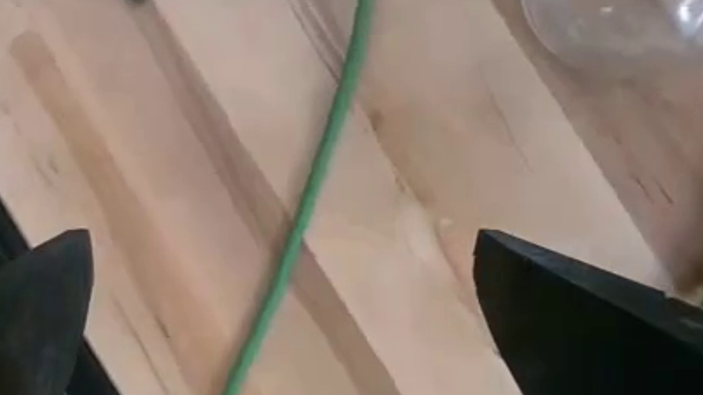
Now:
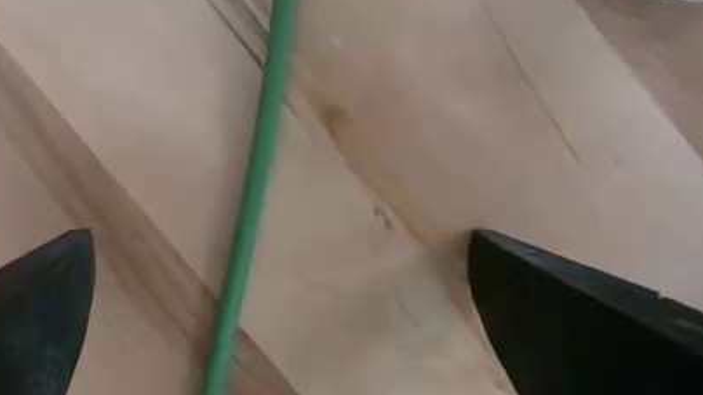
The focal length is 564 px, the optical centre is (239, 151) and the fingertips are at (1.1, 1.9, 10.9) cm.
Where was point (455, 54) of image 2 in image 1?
[456, 92]
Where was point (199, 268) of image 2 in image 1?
[284, 202]
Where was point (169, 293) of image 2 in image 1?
[265, 215]
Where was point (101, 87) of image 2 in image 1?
[242, 84]
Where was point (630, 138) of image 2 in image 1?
[562, 156]
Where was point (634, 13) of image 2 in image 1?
[570, 79]
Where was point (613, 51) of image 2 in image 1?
[555, 102]
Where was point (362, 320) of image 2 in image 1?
[380, 247]
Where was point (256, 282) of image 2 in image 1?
[318, 216]
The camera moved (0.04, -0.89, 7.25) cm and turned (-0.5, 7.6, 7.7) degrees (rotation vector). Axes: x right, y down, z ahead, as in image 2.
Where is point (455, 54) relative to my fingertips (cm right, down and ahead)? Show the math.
Match in image 1: (456, 92)
Lens distortion: small
Corrected for the turn = (456, 92) rotated by (0.5, -7.6, -7.7) degrees = (365, 67)
Parallax in x = 365 - 455 = -90 px
Pixels from centre = 365 - 239 = 126 px
Depth = (focal length * move right - pixels from centre * move ahead) / parallax = (564 * 0.04 - 126 * 7.25) / (-90) = (22.56 - 913.5) / (-90) = -890.94 / (-90) = 9.9 cm
Right of the camera = (x - centre x) * depth / focal length = (455 - 239) * 9.9 / 564 = 3.8 cm
Down from the camera = (y - centre y) * depth / focal length = (54 - 151) * 9.9 / 564 = -1.7 cm
From the fingertips = (right, down, depth) - fingertips = (3.8, -1.7, 9.9) - (1.1, 1.9, 10.9) = (2.7, -3.6, -1.0) cm
Between the fingers? no
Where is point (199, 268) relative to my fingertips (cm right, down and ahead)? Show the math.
Match in image 1: (284, 202)
Lens distortion: small
Corrected for the turn = (284, 202) rotated by (0.5, -7.6, -7.7) degrees = (215, 195)
Parallax in y = 195 - 268 = -73 px
Pixels from centre = 195 - 151 = 44 px
Depth = (focal length * move down - pixels from centre * move ahead) / parallax = (564 * (-0.89) - 44 * 7.25) / (-73) = (-501.96 - 319) / (-73) = -820.96 / (-73) = 11.2 cm
Right of the camera = (x - centre x) * depth / focal length = (199 - 239) * 11.2 / 564 = -0.8 cm
Down from the camera = (y - centre y) * depth / focal length = (268 - 151) * 11.2 / 564 = 2.3 cm
From the fingertips = (right, down, depth) - fingertips = (-0.8, 2.3, 11.2) - (1.1, 1.9, 10.9) = (-1.9, 0.4, 0.3) cm
Between the fingers? yes
